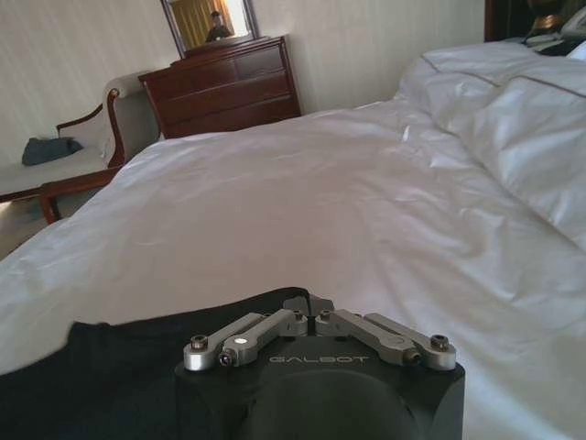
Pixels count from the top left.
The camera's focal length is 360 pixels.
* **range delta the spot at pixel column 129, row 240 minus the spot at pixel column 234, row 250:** 4.6 inches.
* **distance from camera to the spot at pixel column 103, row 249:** 28.0 inches.
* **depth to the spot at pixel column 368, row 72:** 114.6 inches.
